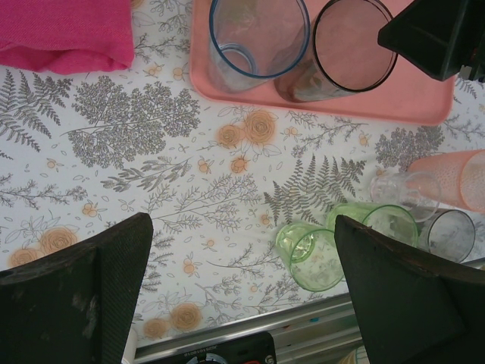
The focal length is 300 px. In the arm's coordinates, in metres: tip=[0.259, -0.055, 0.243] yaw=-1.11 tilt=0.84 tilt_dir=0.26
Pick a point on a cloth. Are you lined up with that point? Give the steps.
Cloth: at (61, 34)
Where the gripper would land if it went straight down: (204, 188)
Error right in the image: about -0.147 m
Error up in the image: about 0.161 m
Image right, in the arm's axes = (cos(yaw), sin(yaw)) = (cos(-1.11), sin(-1.11)) = (0.445, -0.896)
Image up, in the arm's axes = (-sin(yaw), cos(yaw)) = (0.896, 0.445)
Move = error right * image right + error up * image up = -0.147 * (0.445, -0.896) + 0.161 * (0.896, 0.445) = (0.079, 0.203) m
Target = tip + move = (0.259, -0.055) + (0.079, 0.203) = (0.338, 0.148) m
Length of the move = sqrt(0.079^2 + 0.203^2) = 0.218 m
Lined up (within 0.02 m)? 0.218 >= 0.02, so no
